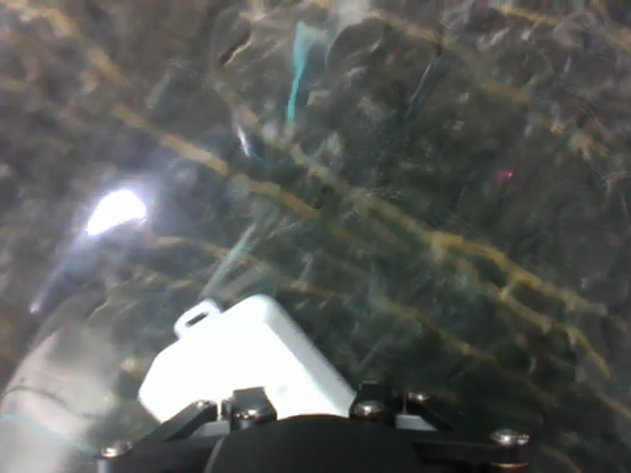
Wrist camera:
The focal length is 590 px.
60 cm — is the power strip located at x=243, y=364 closer than that to the camera?
(A) Yes
(B) No
Answer: A
Checking: how far is the spot at x=339, y=134 from my camera right now?
(A) 24.4 cm
(B) 11.2 cm
(C) 5.1 cm
Answer: A
Need depth of the spot at x=97, y=45 from the camera.
(A) 23.8 cm
(B) 11.2 cm
Answer: A
What's the straight distance from the spot at x=97, y=45 over to the power strip located at x=243, y=364?
(A) 8.4 cm
(B) 24.9 cm
(C) 14.4 cm
Answer: C
In this picture, how far from the camera is the spot at x=370, y=350?
(A) 50.6 cm
(B) 28.7 cm
Answer: B
If I drew a straight line from the spot at x=367, y=178 to the spot at x=182, y=29, how long would it be?
(A) 18.3 cm
(B) 35.6 cm
(C) 68.9 cm
(D) 9.5 cm
Answer: D
What's the z-distance of the spot at x=367, y=178 from the camera?
(A) 45.4 cm
(B) 25.1 cm
(C) 13.9 cm
Answer: B
